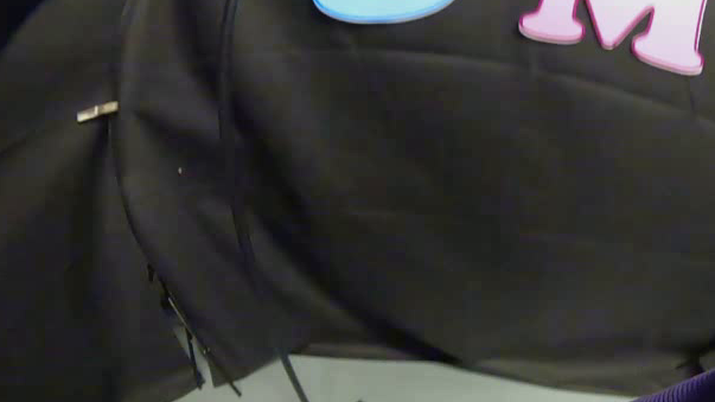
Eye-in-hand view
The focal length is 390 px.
(1) How much more distant from the viewpoint is the spot at [425, 394] than the spot at [570, 123] (centimetres)? No need to be exact.
Solution: 28 cm
(2) camera to the spot at [399, 342] distance pls
(Unit: centimetres) No need to be exact.
Solution: 93 cm
(3) Give me the depth of the spot at [315, 163]. (Unit: centimetres) No need to be exact.
Solution: 77 cm
(4) Is the spot at [543, 121] farther from the camera than the spot at [496, 256]? Write 1 for yes and 0 for no.
Solution: 0
(5) What is the distance between the spot at [315, 163] and the spot at [466, 401], measured point to point (centimetres)? No need to be exact.
Solution: 73 cm
(6) distance from camera to the spot at [466, 401] (centimetres)? No need to be exact.
Solution: 79 cm
